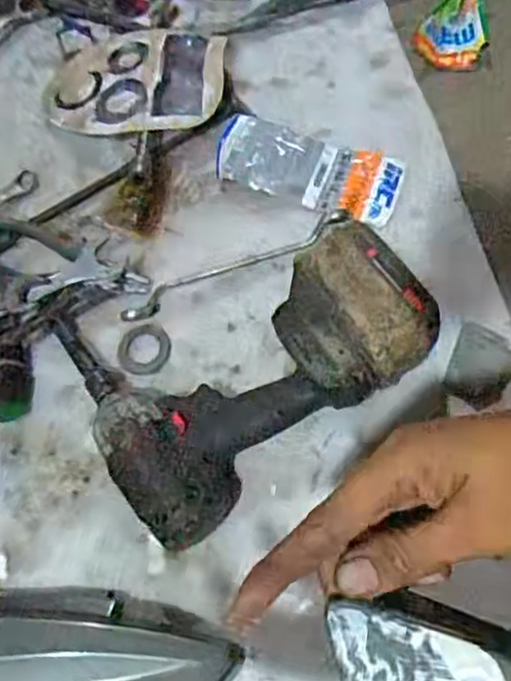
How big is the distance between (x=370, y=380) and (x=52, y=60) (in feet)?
1.722

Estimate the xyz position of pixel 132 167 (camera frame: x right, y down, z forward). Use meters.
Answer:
(-0.112, -0.160, 0.614)

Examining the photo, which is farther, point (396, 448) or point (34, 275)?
point (34, 275)

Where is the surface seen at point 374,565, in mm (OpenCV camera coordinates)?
(51, 96, 274)

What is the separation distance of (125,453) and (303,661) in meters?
0.193

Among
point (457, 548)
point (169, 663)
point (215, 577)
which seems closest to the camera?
point (457, 548)

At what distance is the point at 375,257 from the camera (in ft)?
1.578

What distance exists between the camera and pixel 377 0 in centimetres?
69.9

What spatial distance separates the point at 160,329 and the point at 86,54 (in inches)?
13.64

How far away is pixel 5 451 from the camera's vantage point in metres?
0.554

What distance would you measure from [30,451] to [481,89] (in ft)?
1.804

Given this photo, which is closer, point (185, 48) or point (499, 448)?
point (499, 448)

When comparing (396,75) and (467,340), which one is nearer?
(467,340)

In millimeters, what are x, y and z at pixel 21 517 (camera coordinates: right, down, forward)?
(-181, 138, 529)

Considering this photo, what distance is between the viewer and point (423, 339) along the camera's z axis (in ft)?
1.486

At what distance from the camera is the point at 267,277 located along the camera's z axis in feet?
1.895

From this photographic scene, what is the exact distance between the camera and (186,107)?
0.642 m

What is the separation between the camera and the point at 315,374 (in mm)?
468

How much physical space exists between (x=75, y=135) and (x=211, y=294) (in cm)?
22.9

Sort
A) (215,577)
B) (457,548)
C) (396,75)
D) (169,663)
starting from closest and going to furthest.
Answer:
(457,548), (169,663), (215,577), (396,75)

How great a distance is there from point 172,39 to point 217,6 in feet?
0.337

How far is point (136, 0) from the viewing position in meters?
0.749

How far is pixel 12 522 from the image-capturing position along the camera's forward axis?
0.526 metres
